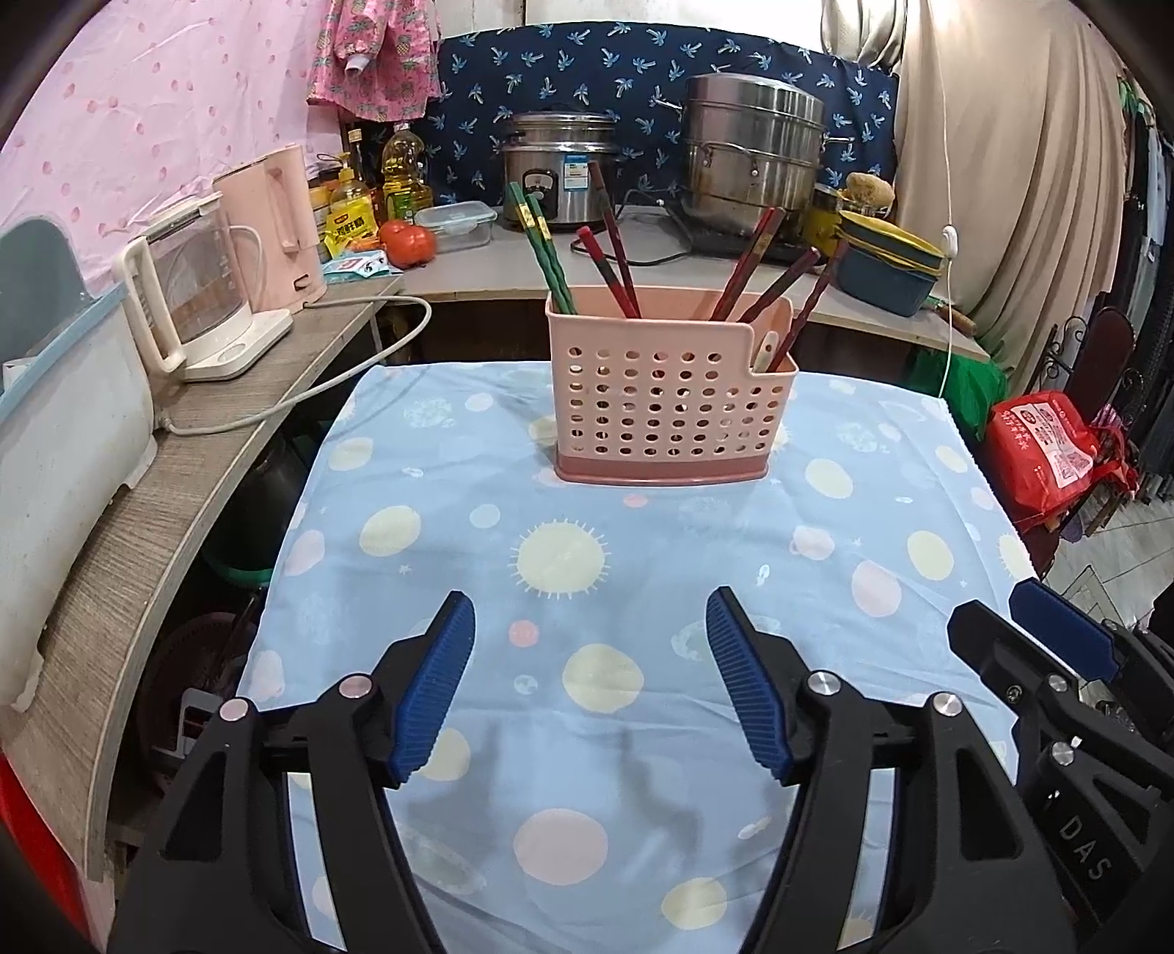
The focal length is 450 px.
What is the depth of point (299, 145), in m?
0.35
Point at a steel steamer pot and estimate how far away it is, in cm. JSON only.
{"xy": [756, 137], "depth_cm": 57.1}
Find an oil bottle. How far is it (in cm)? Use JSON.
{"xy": [405, 190], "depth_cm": 76.4}
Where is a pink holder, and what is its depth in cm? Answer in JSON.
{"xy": [658, 398], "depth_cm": 31.4}
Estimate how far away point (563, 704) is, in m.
0.24
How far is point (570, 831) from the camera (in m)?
0.18
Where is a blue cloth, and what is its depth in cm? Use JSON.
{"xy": [593, 803], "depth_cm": 19.6}
